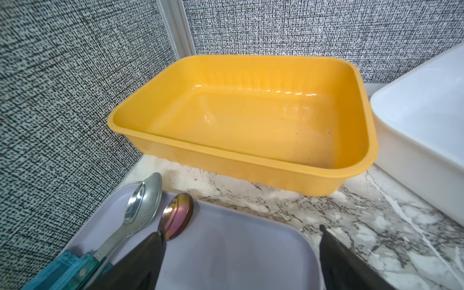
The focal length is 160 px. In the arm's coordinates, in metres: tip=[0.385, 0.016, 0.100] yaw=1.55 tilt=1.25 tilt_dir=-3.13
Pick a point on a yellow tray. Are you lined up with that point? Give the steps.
Yellow tray: pixel (269, 121)
Going straight down, the gripper lands at: (244, 269)
Gap right in the image ≈ 0.052 m
Gap up in the image ≈ 0.201 m
Image right, in the arm's axes = (cos(yaw), sin(yaw)) = (cos(1.55), sin(1.55)) = (0.021, 1.000)
Image up, in the arm's axes = (-sin(yaw), cos(yaw)) = (-1.000, 0.021)
Move = gap right · image right + gap up · image up = 0.052 · (0.021, 1.000) + 0.201 · (-1.000, 0.021) = (-0.200, 0.056) m
Goal = tip + move = (0.385, 0.016) + (-0.200, 0.056) = (0.185, 0.072) m
Length of the move = √((-0.200)² + 0.056²) = 0.208 m
Lined up (within 0.02 m)? 0.208 ≥ 0.02, so no
